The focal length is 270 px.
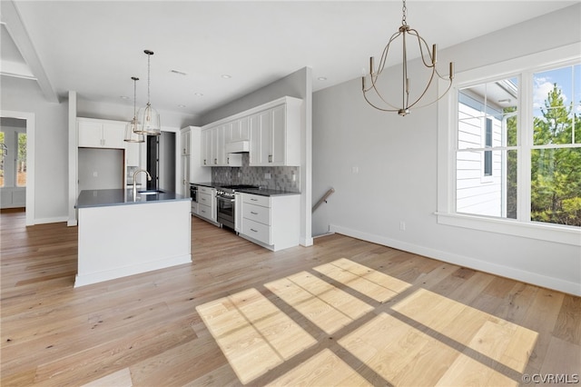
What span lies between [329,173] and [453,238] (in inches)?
95.3

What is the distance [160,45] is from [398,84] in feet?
10.9

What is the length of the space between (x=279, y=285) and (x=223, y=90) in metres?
4.23

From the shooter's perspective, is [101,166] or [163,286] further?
[101,166]

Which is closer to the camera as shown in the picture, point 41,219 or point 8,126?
point 41,219

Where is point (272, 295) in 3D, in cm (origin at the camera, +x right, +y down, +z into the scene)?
(-17, 98, 264)

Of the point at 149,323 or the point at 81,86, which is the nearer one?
the point at 149,323

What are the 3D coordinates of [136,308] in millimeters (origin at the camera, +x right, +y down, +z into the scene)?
(-1345, 1004, 2393)

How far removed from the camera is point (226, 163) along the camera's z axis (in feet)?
19.6

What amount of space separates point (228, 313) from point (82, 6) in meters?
3.30

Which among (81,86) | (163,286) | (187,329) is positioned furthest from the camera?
(81,86)

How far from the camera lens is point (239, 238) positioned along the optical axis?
15.8 ft

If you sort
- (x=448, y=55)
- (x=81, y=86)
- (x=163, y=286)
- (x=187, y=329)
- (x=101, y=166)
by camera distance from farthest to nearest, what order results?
(x=101, y=166)
(x=81, y=86)
(x=448, y=55)
(x=163, y=286)
(x=187, y=329)

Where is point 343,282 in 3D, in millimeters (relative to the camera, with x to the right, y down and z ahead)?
(574, 957, 2959)

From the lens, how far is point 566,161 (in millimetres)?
2803

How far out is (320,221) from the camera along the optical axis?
5.57m

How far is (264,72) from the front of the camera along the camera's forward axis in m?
4.50

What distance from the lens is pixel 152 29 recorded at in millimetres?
3141

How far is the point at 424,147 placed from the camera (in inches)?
148

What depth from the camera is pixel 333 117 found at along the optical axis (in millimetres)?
5117

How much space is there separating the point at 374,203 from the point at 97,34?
4.36 m

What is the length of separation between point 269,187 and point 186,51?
2.65 meters

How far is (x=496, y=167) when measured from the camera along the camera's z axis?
331 centimetres
